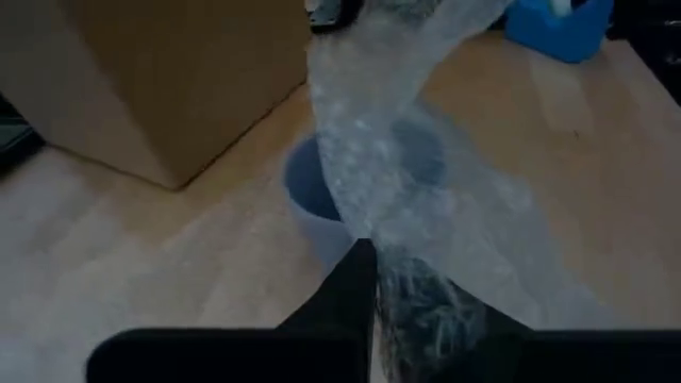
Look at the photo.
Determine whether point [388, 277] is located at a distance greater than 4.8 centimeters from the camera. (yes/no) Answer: yes
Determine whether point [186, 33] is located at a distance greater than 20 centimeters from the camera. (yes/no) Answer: yes
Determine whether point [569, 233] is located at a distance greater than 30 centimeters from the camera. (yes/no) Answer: no
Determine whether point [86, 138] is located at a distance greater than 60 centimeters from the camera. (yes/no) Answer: no
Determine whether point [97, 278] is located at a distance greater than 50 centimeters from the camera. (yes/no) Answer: no
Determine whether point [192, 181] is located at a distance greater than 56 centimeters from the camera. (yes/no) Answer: no
